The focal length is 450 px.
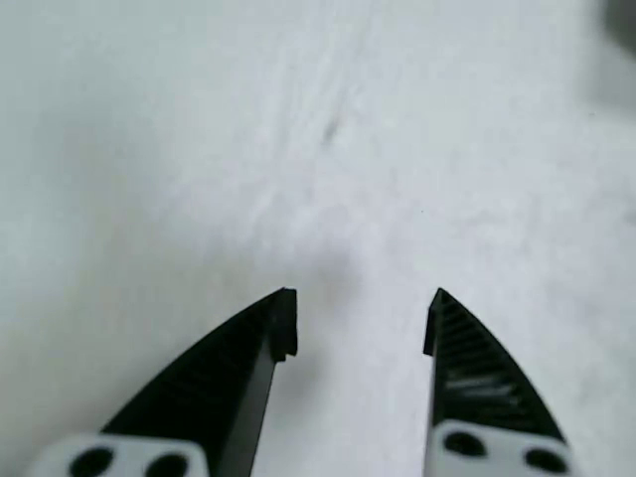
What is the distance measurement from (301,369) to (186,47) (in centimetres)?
15.2

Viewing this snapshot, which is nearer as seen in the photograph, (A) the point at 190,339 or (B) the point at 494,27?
(A) the point at 190,339

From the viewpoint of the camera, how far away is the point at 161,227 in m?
0.17

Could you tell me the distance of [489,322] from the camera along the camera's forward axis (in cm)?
15.7

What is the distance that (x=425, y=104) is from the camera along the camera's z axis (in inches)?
7.48

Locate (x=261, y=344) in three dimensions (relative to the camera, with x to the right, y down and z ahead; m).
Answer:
(-0.014, 0.025, 0.108)

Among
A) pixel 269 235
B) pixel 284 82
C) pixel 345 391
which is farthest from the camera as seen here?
pixel 284 82

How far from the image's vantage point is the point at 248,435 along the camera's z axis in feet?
0.30

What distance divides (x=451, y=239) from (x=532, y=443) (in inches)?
3.95

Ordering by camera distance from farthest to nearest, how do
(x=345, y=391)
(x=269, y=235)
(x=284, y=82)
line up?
(x=284, y=82) > (x=269, y=235) > (x=345, y=391)

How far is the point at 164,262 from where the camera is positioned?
0.557 ft

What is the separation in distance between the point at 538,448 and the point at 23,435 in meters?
0.16

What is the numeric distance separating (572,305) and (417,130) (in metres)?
0.09

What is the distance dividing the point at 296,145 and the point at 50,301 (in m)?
0.11

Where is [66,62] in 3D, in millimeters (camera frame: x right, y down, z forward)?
(-115, -81, 205)

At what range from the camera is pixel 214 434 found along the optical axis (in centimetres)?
8.0

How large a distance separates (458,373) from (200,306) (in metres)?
0.10

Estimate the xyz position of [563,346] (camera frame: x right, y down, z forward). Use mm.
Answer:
(84, 37, 153)

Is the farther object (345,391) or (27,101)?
(27,101)

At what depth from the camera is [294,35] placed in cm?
20.6

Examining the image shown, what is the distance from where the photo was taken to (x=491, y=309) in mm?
159

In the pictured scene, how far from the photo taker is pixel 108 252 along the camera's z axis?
0.564ft
